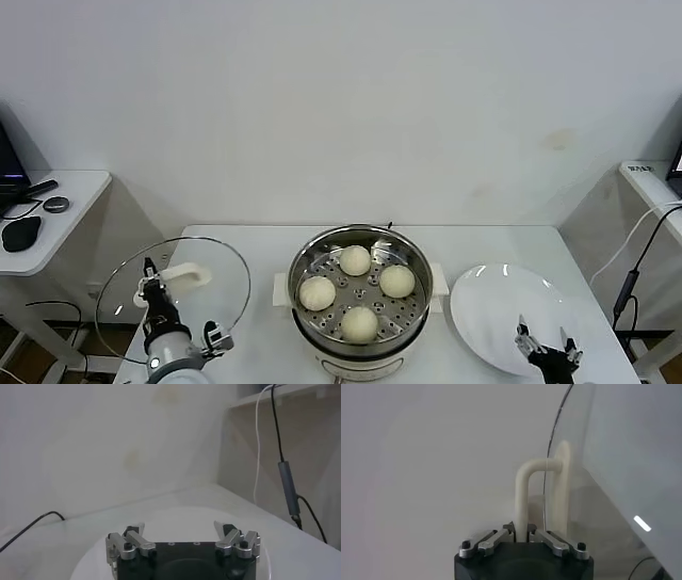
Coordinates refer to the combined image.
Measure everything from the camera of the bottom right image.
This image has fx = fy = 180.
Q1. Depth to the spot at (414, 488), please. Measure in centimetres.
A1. 51.8

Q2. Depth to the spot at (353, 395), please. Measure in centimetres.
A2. 46.1

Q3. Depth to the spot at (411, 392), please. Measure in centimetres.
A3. 46.2

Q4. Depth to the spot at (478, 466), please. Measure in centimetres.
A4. 50.6

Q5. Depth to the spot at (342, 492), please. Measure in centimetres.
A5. 51.4

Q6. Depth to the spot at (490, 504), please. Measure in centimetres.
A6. 53.6

